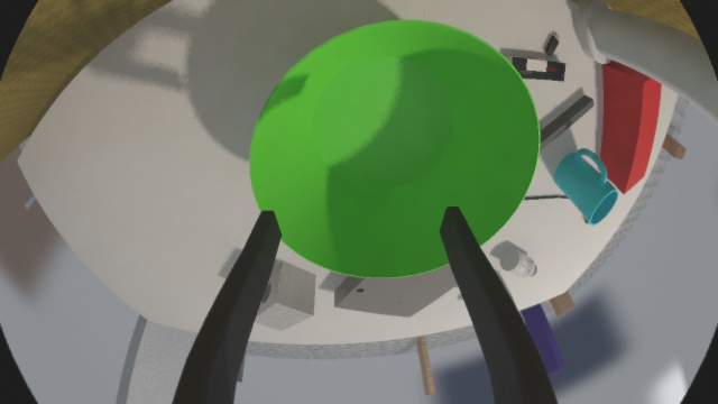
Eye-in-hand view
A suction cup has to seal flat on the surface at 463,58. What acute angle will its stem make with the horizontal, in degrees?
13
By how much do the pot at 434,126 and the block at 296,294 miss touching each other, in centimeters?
16.4
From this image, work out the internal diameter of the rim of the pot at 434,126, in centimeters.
20.0
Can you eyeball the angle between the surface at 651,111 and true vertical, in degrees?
90
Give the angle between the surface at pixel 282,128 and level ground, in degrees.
76
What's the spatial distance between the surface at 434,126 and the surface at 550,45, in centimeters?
17.9
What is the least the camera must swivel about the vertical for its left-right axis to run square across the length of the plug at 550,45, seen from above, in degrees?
27
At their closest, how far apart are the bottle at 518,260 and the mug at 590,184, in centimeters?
14.2
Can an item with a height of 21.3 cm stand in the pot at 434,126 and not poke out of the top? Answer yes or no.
No
